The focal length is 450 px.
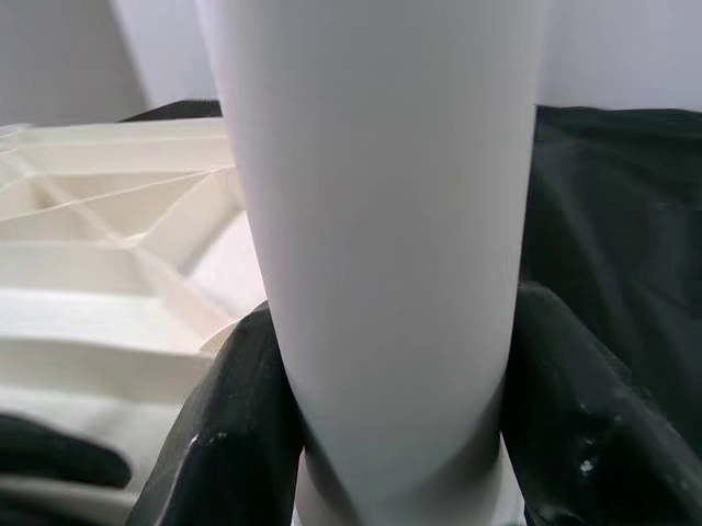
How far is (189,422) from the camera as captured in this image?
0.059 metres

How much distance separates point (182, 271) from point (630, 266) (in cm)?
24.3

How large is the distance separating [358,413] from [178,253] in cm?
22.7

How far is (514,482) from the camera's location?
73 mm

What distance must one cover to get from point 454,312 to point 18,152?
458 millimetres

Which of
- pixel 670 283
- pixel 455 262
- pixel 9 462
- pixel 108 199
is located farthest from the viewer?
pixel 108 199

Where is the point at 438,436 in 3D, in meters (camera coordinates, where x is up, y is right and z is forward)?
(-0.024, 0.012, 0.061)

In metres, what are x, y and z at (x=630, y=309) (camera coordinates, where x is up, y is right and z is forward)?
(-0.023, 0.129, 0.203)

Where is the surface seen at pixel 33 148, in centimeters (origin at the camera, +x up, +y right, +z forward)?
(9.7, -27.8, 38.4)

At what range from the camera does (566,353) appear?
0.061 m

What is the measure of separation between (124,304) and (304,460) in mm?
183

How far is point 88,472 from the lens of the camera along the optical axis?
0.136m

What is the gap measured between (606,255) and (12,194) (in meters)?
0.398

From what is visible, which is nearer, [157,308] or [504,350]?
[504,350]

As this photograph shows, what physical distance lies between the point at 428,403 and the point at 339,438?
0.014 meters

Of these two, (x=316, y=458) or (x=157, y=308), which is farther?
(x=157, y=308)

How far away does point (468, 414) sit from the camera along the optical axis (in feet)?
0.202

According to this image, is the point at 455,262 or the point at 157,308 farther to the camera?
the point at 157,308

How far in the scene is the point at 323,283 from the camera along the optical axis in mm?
53

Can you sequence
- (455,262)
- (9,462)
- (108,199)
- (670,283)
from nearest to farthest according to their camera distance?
(455,262) < (9,462) < (670,283) < (108,199)

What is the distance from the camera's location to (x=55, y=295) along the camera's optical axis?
0.230 metres

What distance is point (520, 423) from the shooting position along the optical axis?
6.6 centimetres

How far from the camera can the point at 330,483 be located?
0.225 ft
